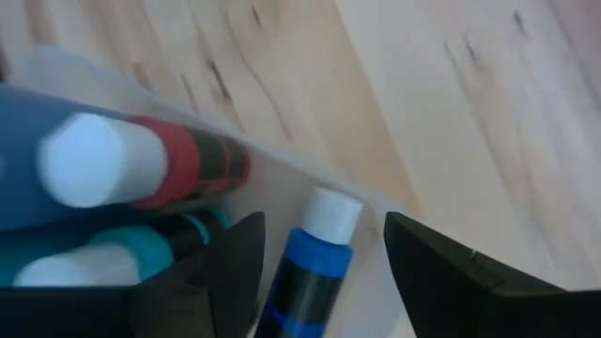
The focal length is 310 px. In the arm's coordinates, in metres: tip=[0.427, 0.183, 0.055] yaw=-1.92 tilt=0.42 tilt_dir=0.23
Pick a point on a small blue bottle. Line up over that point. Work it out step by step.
Small blue bottle: at (317, 253)
Where the gripper would land: (344, 210)
Offset right in the picture ≈ -0.011 m
Offset up in the picture ≈ -0.019 m
Picture right, in the arm's axes = (cos(yaw), sin(yaw)) = (cos(-1.92), sin(-1.92)) = (-0.342, -0.940)
Picture up, in the arm's axes = (-sin(yaw), cos(yaw)) = (0.940, -0.342)
Move = offset right * picture right + offset up * picture up = -0.011 * (-0.342, -0.940) + (-0.019) * (0.940, -0.342) = (-0.014, 0.017) m
Goal = tip + move = (0.427, 0.183) + (-0.014, 0.017) = (0.413, 0.200) m
Length of the move = sqrt((-0.014)^2 + 0.017^2) = 0.022 m
Lined up before the move (within 0.02 m)? 0.022 >= 0.02, so no
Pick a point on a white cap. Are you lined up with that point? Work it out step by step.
White cap: at (103, 161)
Where the gripper would land: (344, 210)
Offset right in the picture ≈ -0.058 m
Offset up in the picture ≈ 0.022 m
Picture right, in the arm's axes = (cos(yaw), sin(yaw)) = (cos(-1.92), sin(-1.92)) = (-0.342, -0.940)
Picture up, in the arm's axes = (-sin(yaw), cos(yaw)) = (0.940, -0.342)
Move = offset right * picture right + offset up * picture up = -0.058 * (-0.342, -0.940) + 0.022 * (0.940, -0.342) = (0.041, 0.047) m
Goal = tip + move = (0.427, 0.183) + (0.041, 0.047) = (0.468, 0.230) m
Length of the move = sqrt(0.041^2 + 0.047^2) = 0.062 m
Lined up (within 0.02 m)? 0.062 >= 0.02, so no
